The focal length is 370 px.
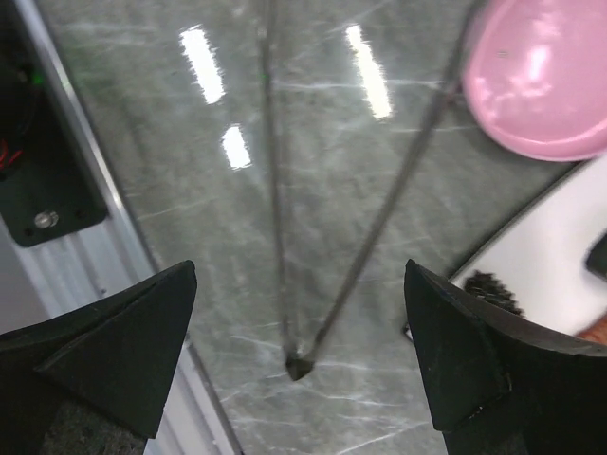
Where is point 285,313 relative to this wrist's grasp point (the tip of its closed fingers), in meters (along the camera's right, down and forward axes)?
(-0.013, 0.046, 0.125)

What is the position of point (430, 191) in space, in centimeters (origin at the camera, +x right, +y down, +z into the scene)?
(8.0, -2.3, 25.1)

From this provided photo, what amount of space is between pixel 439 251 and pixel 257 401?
18.0 centimetres

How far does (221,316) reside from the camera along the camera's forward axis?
277 mm

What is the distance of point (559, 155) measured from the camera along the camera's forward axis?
0.218 m

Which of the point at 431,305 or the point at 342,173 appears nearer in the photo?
the point at 431,305

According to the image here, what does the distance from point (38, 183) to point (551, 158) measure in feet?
1.071

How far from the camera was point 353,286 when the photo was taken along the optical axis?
267 mm

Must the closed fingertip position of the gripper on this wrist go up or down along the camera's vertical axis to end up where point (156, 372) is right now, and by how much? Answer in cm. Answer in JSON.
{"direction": "down", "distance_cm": 2.7}

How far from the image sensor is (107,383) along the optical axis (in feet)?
0.288

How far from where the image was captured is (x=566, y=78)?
0.222 metres

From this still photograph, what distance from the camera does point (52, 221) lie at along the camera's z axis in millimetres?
255

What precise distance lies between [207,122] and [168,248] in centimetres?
9.4

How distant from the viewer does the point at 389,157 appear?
0.811 ft

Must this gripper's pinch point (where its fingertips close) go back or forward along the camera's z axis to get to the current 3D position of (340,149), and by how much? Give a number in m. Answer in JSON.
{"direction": "forward", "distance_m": 0.098}

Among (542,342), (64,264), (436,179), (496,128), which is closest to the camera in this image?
(542,342)

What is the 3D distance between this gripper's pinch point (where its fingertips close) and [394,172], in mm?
129

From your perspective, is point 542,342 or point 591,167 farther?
point 591,167

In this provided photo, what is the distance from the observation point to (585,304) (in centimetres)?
25.2

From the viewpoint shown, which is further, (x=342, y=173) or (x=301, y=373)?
(x=301, y=373)

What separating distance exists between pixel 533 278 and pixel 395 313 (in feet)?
0.313

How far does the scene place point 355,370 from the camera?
281 millimetres

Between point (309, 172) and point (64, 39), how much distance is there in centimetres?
18.2

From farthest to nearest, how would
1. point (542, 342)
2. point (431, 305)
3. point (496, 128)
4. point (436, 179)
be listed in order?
point (436, 179) > point (496, 128) > point (431, 305) > point (542, 342)

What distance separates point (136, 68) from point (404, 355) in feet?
0.899

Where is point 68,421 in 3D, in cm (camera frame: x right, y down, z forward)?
(-4.9, 4.0, 7.5)

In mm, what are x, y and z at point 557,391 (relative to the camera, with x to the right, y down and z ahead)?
(37, 25, 56)
